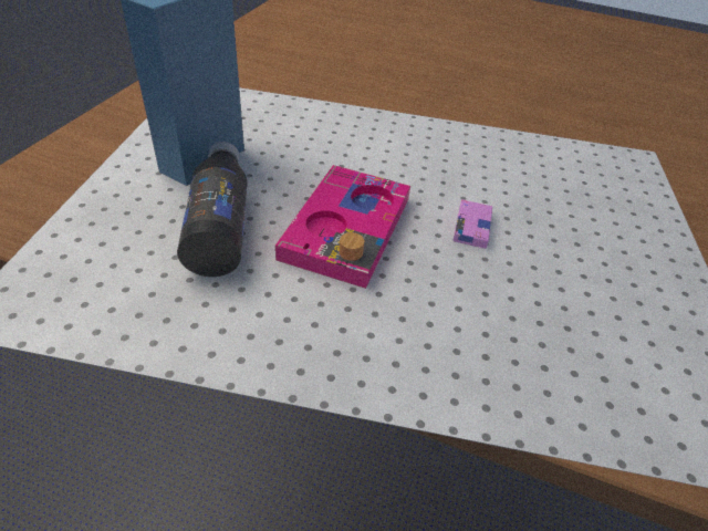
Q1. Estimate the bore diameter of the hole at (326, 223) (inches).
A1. 1.5

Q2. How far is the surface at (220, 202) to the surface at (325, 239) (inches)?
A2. 3.7

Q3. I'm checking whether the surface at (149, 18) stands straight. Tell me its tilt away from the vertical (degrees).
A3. 1

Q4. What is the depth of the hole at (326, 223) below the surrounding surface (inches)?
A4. 0.3

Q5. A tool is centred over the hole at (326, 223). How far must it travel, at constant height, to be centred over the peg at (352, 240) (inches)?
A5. 1.7

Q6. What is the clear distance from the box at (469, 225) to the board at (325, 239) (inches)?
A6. 2.1

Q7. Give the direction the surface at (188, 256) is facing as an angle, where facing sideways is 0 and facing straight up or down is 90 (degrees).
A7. 0

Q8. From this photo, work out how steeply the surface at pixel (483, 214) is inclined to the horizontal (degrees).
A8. 0

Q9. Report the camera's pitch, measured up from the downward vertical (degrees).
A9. 46

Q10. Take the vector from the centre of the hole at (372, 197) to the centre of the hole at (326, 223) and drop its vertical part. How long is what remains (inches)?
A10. 2.4

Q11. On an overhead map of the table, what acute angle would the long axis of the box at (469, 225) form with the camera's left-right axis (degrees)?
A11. 75

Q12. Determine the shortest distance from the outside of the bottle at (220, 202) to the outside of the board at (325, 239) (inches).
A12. 1.1

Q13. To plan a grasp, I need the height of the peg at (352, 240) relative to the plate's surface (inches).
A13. 0.5

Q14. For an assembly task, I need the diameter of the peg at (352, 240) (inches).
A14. 0.8

